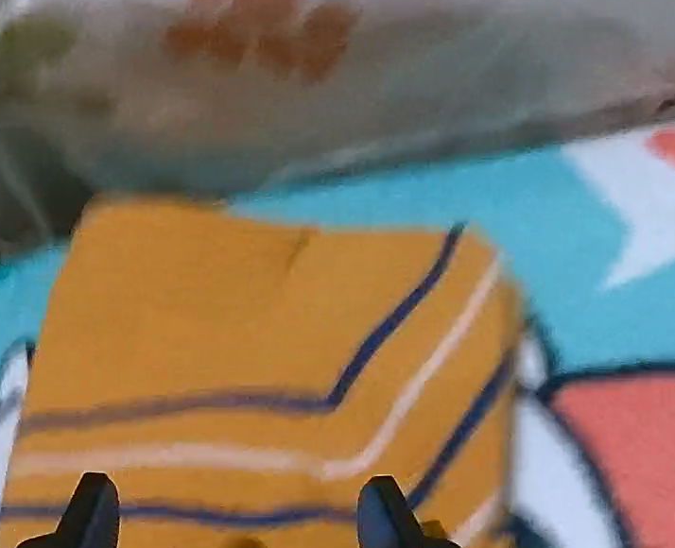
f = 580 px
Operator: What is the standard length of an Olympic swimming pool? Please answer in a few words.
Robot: 50 metres
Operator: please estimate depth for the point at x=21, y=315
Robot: 34.4 cm.
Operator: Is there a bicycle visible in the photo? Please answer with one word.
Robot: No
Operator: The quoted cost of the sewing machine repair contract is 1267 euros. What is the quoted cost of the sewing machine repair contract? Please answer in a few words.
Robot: 1267 euros
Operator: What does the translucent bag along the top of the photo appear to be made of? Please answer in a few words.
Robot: Thin, clear plastic
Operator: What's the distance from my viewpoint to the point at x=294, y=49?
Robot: 23.4 cm.
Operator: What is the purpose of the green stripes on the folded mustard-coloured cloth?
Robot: The stripes on the folded cloth are dark blue and pale pinkish-white, not green.
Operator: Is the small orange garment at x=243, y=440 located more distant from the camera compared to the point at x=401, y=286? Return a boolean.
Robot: False
